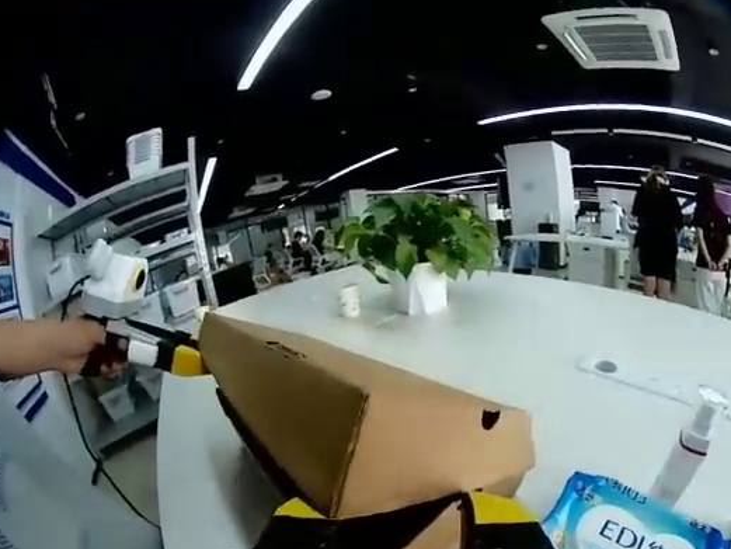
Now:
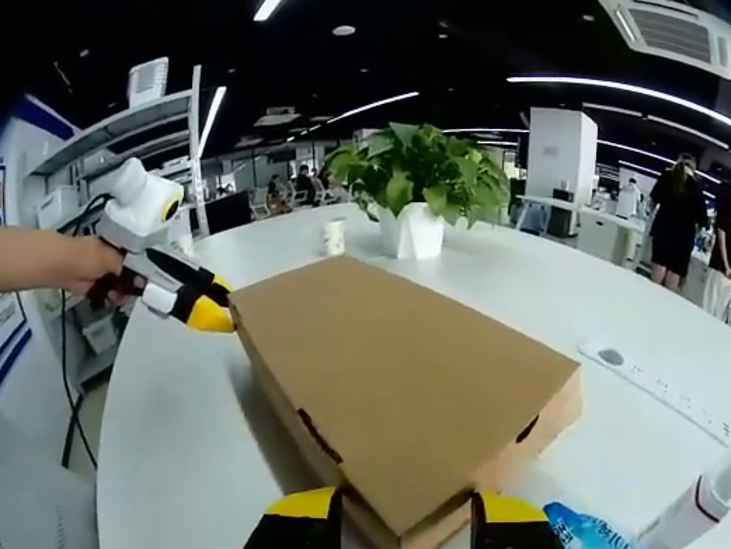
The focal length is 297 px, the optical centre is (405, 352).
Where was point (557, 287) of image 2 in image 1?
[553, 318]
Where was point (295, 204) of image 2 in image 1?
[293, 271]
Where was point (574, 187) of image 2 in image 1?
[557, 217]
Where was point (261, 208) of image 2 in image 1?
[261, 278]
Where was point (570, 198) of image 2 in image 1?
[555, 230]
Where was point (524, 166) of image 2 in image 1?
[506, 206]
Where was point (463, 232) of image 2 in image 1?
[464, 283]
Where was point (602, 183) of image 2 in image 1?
[583, 207]
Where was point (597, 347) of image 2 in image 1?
[593, 361]
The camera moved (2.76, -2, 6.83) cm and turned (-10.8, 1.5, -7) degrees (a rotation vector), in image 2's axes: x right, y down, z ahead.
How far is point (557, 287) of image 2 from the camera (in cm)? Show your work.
Same point in image 1: (553, 318)
Lens distortion: too large to triangulate
Depth by eye ≈ 52.6 cm
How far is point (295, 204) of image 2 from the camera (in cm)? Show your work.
Same point in image 1: (293, 271)
Lens distortion: too large to triangulate
Depth by eye ≈ 498.7 cm
